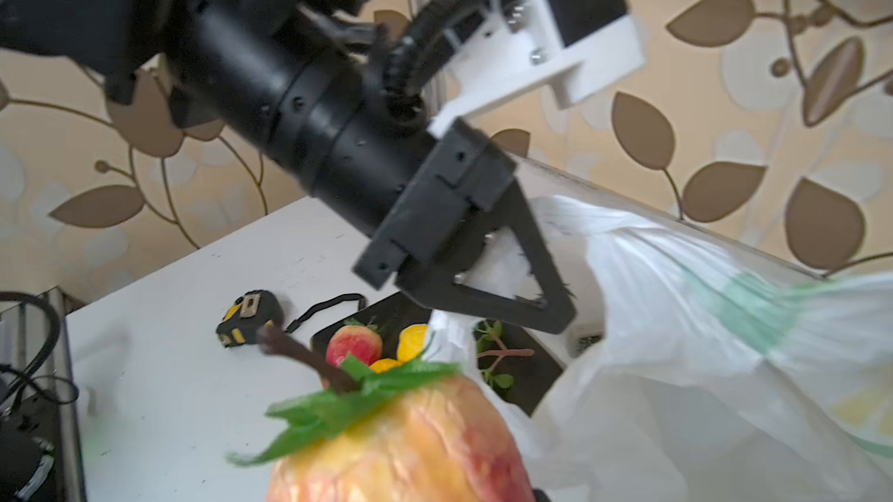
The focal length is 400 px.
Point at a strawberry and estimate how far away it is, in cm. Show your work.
Location: (356, 341)
Edges: (328, 344), (381, 341)
Apparent size = √((381 − 328)² + (344 − 341)²) = 53 px
Actual size ≈ 5.2 cm
Depth = focal length × actual size / apparent size = 400 × 5.2 / 53 = 39.2 cm
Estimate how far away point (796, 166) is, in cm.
43.6
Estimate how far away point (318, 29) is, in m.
0.162
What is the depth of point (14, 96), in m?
0.476
